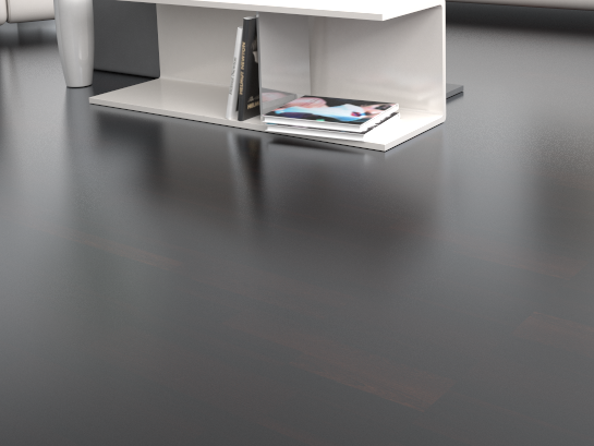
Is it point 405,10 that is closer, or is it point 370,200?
point 370,200

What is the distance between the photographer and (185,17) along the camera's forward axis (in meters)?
2.79

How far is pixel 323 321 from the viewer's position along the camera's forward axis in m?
1.42

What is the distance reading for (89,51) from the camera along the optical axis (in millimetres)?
2885

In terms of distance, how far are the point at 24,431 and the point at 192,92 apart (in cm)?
164

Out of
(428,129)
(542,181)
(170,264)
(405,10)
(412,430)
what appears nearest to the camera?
(412,430)

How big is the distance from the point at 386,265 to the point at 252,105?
94cm

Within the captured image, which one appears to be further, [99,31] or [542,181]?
[99,31]

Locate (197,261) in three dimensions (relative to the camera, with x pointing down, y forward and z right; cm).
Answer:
(6, 164, -16)

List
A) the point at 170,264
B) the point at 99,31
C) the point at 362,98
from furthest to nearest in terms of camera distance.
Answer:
the point at 99,31, the point at 362,98, the point at 170,264

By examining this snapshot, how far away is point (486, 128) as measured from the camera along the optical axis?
2321mm

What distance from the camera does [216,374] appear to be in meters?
1.30

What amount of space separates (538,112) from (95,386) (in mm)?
1520

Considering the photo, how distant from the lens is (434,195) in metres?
1.89

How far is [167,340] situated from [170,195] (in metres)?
0.61

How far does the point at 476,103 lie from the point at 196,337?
4.59 feet

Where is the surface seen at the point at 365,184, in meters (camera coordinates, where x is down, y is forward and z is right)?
(-0.08, 1.97, 0.14)

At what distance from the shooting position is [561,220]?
173cm

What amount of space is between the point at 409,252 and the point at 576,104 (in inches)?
43.0

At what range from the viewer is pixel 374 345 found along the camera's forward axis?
1346 millimetres

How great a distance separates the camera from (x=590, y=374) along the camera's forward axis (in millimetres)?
1247

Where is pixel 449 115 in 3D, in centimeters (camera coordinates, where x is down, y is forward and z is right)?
(-27, 245, 39)

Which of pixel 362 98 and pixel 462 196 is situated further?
pixel 362 98
